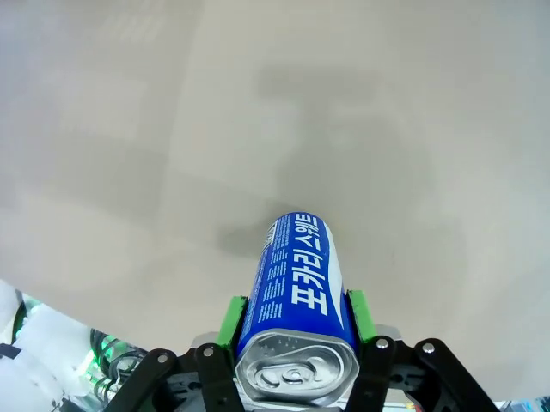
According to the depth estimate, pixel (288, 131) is 201 mm from the camera.
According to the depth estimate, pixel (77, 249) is 245 mm from the camera.
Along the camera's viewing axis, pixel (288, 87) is 191 mm out.
